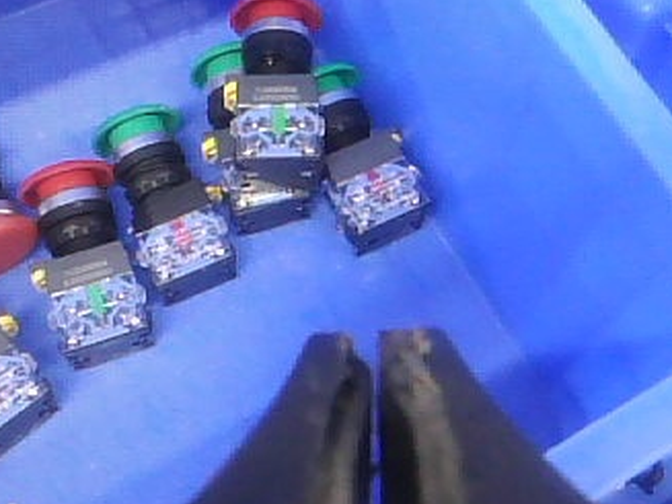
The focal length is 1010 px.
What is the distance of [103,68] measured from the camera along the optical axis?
0.46 m

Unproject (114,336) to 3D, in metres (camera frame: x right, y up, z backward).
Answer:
(-0.084, -0.031, -0.389)

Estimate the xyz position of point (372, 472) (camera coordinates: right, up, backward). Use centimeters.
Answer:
(0.5, -3.1, -14.5)

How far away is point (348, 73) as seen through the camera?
43.3cm

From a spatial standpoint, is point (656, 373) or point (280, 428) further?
point (656, 373)

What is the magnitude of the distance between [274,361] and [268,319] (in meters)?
0.02

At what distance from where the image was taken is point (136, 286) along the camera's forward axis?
0.40 m

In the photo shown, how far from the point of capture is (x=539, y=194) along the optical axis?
343 mm

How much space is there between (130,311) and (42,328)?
0.04 m

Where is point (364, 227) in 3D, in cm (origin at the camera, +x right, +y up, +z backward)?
(1.2, 1.0, -41.1)

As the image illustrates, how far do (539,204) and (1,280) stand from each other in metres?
0.22

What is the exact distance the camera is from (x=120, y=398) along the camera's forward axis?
40.7 centimetres

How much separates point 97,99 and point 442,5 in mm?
185

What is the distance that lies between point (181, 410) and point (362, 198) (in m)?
0.11

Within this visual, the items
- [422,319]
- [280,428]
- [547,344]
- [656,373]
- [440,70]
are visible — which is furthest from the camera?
[422,319]

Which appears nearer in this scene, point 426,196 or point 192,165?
point 426,196

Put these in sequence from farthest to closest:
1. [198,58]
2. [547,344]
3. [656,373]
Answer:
[198,58] > [547,344] > [656,373]

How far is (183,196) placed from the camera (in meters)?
0.41

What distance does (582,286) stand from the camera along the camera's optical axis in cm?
34.6

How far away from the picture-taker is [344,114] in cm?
42.4

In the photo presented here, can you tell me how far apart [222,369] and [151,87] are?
137mm

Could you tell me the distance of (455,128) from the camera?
0.38m

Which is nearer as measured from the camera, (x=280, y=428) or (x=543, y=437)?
(x=280, y=428)
